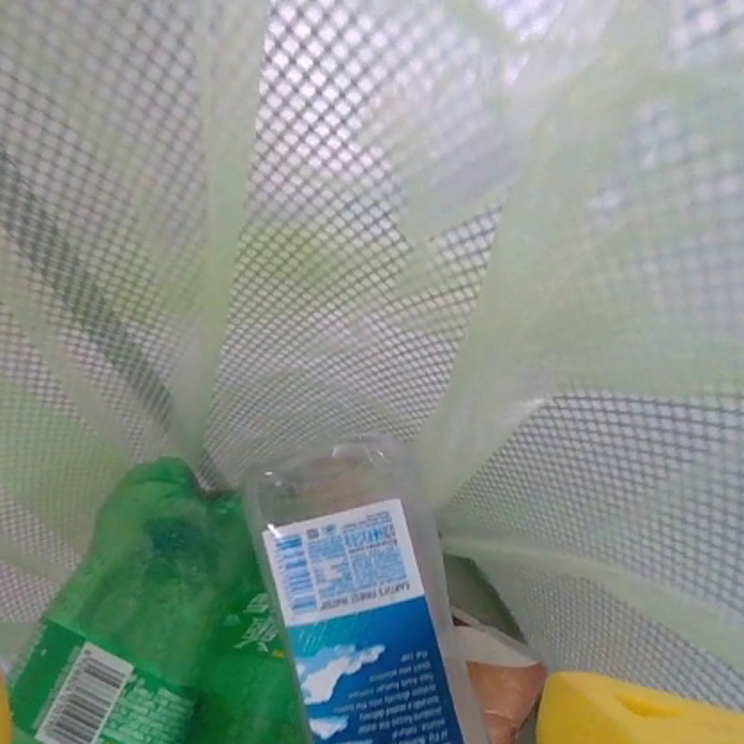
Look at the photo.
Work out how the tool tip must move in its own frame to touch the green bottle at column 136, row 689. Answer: Left 4.3 cm, down 9.0 cm and forward 9.4 cm
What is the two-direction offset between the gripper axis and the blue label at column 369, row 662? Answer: Right 2.6 cm and down 6.8 cm
